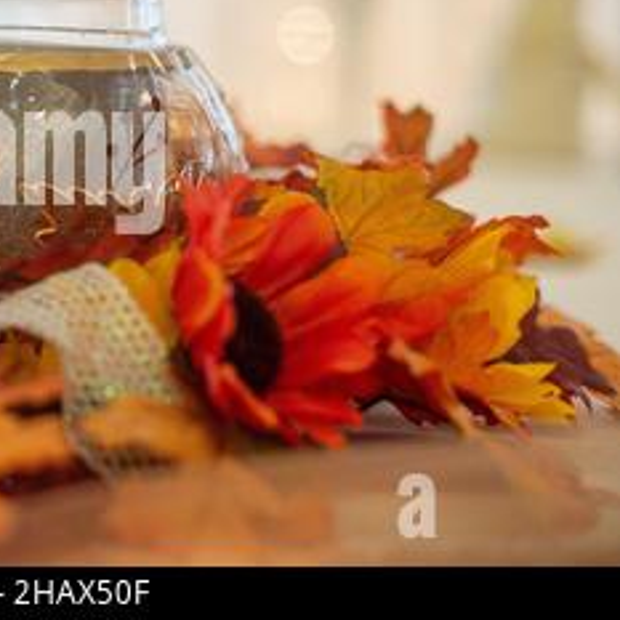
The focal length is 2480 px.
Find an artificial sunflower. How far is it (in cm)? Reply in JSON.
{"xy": [272, 310], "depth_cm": 91.7}
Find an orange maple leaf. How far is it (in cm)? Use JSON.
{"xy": [387, 208], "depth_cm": 98.3}
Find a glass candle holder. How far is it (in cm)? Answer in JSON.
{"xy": [3, 129], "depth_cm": 95.6}
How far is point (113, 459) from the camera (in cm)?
88.5
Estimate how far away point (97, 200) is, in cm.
95.6
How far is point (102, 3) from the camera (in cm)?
100.2
